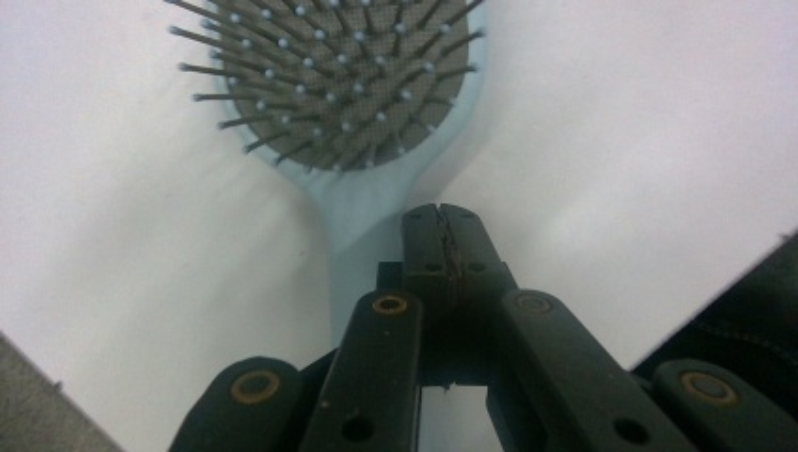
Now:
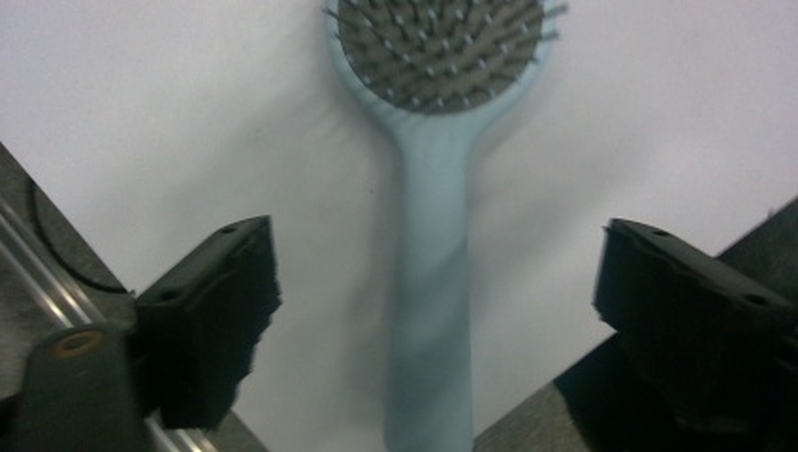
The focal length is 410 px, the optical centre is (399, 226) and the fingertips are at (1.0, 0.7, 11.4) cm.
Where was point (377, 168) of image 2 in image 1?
[305, 227]
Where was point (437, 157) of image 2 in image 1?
[359, 219]
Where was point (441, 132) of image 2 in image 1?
[362, 189]
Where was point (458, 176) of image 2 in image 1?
[389, 236]
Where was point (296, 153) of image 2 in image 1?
[212, 217]
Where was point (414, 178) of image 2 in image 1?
[337, 245]
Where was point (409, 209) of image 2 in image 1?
[336, 280]
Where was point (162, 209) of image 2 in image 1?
[78, 290]
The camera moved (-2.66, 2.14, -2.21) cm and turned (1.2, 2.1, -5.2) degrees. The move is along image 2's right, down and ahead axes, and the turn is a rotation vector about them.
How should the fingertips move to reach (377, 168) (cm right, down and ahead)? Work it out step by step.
Same point in image 1: (305, 227)
Lens distortion: small
Without the rotation = (305, 227) rotated by (-1.2, -2.1, 5.2) degrees = (289, 226)
Shift in x = 289 − 377 = -88 px
Pixels from centre = 289 − 399 = -110 px
Depth = (focal length × move right − pixels from centre × move ahead) ÷ shift = (410 × (-2.66) − (-110) × (-2.21)) ÷ (-88) = (-1090.6 − 243.1) ÷ (-88) = -1333.7 ÷ (-88) = 15.2 cm
Right of the camera = (x − centre x) × depth ÷ focal length = (377 − 399) × 15.2 ÷ 410 = -0.8 cm
Down from the camera = (y − centre y) × depth ÷ focal length = (168 − 226) × 15.2 ÷ 410 = -2.2 cm
Offset = (right, down, depth) − fingertips = (-0.8, -2.2, 15.2) − (1.0, 0.7, 11.4) = (-1.8, -2.9, 3.8) cm
Between the fingers? no
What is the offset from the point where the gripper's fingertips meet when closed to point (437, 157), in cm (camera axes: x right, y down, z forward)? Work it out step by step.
Same point in image 1: (359, 219)
Lens distortion: small
Without the rotation = (359, 219) rotated by (-1.2, -2.1, 5.2) degrees = (344, 223)
Shift in x = 344 − 437 = -93 px
Pixels from centre = 344 − 399 = -55 px
Depth = (focal length × move right − pixels from centre × move ahead) ÷ shift = (410 × (-2.66) − (-55) × (-2.21)) ÷ (-93) = (-1090.6 − 121.55) ÷ (-93) = -1212.15 ÷ (-93) = 13.0 cm
Right of the camera = (x − centre x) × depth ÷ focal length = (437 − 399) × 13.0 ÷ 410 = 1.2 cm
Down from the camera = (y − centre y) × depth ÷ focal length = (157 − 226) × 13.0 ÷ 410 = -2.2 cm
Offset = (right, down, depth) − fingertips = (1.2, -2.2, 13.0) − (1.0, 0.7, 11.4) = (0.2, -2.9, 1.6) cm
Between the fingers? no
